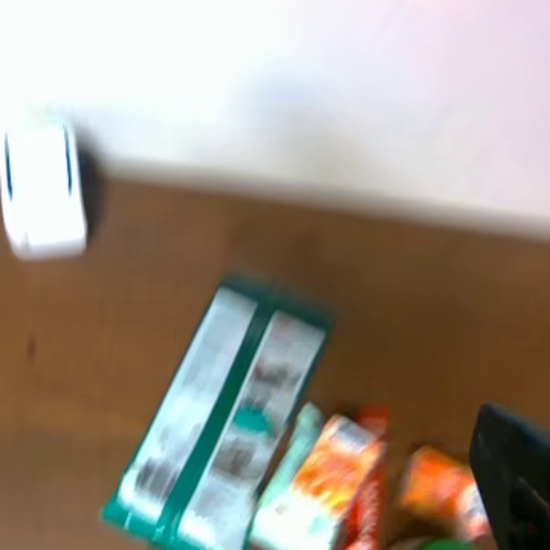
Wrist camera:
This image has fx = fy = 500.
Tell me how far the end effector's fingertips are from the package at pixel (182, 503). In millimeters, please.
About 414 mm.

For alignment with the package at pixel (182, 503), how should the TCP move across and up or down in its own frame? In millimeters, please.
Left: 29 mm, down: 320 mm.

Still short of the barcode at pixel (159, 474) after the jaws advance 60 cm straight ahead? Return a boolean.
False

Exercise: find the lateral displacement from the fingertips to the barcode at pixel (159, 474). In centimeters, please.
Left: 5.2 cm.

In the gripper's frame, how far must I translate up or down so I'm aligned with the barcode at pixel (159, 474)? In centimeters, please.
Down: 30.8 cm.

